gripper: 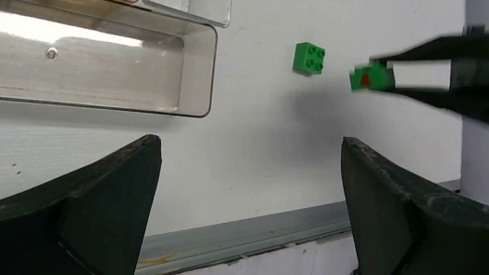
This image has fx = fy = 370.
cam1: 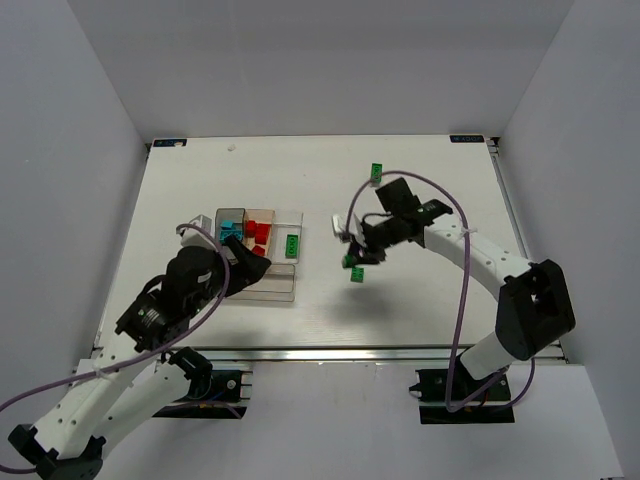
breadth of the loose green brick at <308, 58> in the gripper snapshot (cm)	3.4
